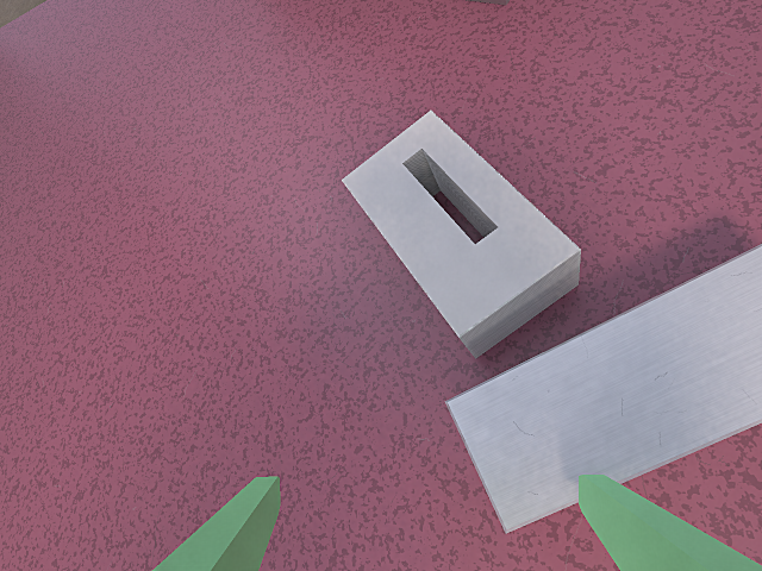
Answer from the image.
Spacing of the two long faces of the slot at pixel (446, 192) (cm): 1.0 centimetres
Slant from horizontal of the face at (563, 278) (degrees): 90°
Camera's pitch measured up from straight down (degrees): 31°
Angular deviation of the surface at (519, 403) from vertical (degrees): 90°
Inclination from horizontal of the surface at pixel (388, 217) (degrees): 0°
